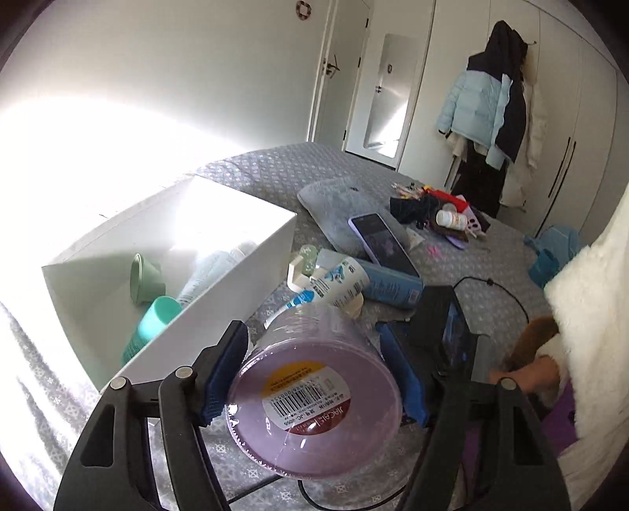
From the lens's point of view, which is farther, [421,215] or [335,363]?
[421,215]

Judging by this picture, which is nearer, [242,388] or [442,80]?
[242,388]

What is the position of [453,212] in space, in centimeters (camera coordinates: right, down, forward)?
(36.9, -12.3, 55.0)

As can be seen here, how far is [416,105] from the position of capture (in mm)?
1629

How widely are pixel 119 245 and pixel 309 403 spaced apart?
0.307 metres

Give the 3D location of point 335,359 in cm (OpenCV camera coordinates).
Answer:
(0.8, 3.6, 8.2)

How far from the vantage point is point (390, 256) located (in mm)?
401

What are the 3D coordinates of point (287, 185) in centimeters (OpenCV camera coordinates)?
(-6.5, -18.9, 59.6)

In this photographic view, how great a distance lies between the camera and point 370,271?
34.9 centimetres

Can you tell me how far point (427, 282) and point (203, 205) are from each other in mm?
418

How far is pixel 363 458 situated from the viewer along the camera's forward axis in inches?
2.81

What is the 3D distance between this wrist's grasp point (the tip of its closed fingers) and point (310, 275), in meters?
0.207

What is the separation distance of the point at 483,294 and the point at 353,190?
1.212 feet

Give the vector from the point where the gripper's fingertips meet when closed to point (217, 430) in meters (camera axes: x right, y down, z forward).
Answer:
(-0.096, 0.138, 0.055)

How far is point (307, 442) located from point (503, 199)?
74.46 inches

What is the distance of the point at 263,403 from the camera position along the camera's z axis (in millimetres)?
80

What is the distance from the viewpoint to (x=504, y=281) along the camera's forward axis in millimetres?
468

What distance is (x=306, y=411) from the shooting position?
8.0 cm

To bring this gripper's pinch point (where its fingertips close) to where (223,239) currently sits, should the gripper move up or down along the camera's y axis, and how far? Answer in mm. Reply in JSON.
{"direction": "up", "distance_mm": 68}

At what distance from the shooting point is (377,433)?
0.074m

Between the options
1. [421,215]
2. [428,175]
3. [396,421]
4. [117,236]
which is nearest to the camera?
[396,421]

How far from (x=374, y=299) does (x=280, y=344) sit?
0.299 metres

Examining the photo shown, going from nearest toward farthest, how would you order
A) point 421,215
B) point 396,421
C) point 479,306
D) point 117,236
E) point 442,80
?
point 396,421 → point 117,236 → point 479,306 → point 421,215 → point 442,80

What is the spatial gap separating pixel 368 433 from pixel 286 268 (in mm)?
278

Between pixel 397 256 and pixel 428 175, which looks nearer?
pixel 397 256

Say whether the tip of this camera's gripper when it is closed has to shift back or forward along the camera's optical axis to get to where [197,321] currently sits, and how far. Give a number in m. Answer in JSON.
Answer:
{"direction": "forward", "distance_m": 0.055}

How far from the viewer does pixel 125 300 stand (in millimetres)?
256
